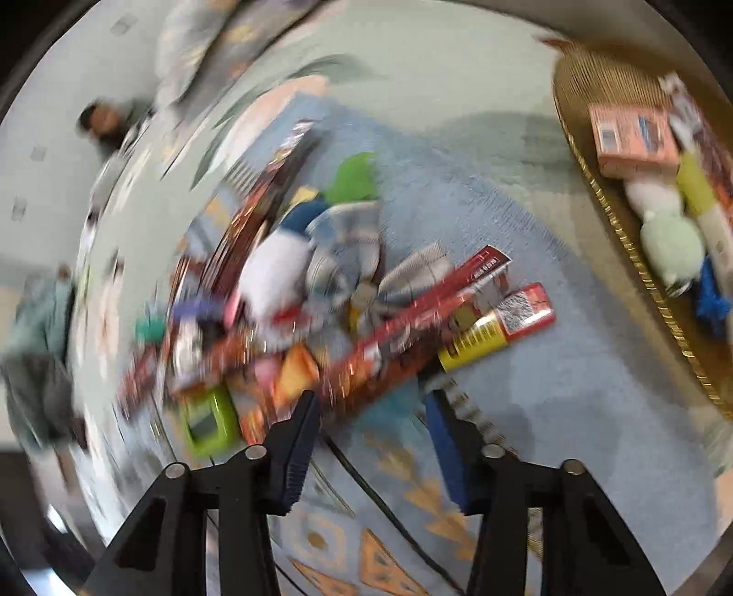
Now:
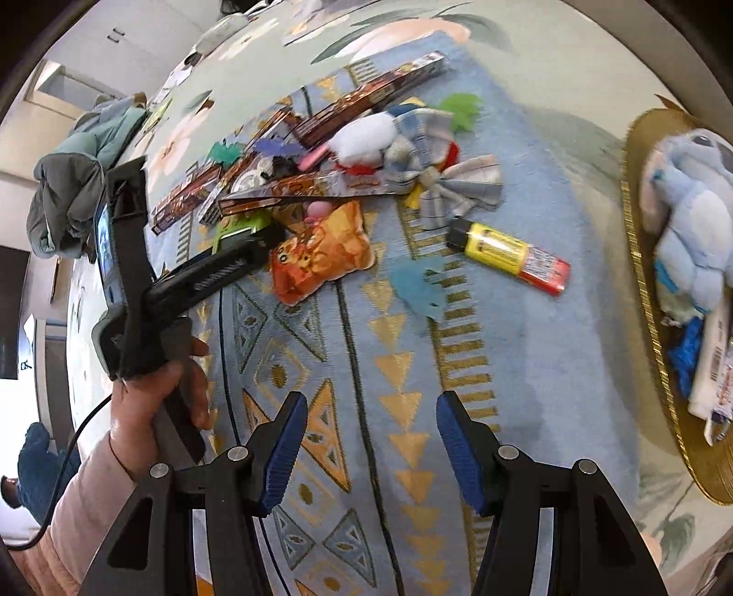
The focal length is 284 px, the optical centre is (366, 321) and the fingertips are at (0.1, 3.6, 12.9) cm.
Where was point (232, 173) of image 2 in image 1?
[167, 348]
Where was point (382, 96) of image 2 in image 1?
[269, 202]
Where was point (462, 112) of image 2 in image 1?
[361, 181]
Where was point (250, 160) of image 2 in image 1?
[177, 329]
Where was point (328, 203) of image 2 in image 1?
[272, 363]
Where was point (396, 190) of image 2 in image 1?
[333, 321]
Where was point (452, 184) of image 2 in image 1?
[394, 299]
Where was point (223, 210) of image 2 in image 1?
[176, 397]
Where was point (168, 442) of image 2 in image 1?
out of view
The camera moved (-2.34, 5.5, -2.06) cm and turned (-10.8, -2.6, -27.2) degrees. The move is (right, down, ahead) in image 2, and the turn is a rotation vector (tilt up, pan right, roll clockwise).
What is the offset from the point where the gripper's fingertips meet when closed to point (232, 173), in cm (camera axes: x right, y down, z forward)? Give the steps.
Match in image 1: (167, 348)
Lens distortion: too large to triangulate
Estimated depth: about 24.7 cm
Right of the camera: about -14.3 cm
Down from the camera: about -15.6 cm
Offset = (right, down, depth) - fingertips = (-14.3, -15.6, 24.7) - (0.1, 3.6, 12.9) = (-14.4, -19.2, 11.8) cm
Between the fingers? no
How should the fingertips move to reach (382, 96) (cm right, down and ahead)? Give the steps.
Match in image 1: (269, 202)
Lens distortion: too large to triangulate
Estimated depth: about 19.2 cm
Right of the camera: about 1.4 cm
Down from the camera: about -19.8 cm
Offset = (right, down, depth) - fingertips = (1.4, -19.8, 19.2) - (0.1, 3.6, 12.9) = (1.3, -23.4, 6.3) cm
Between the fingers? no
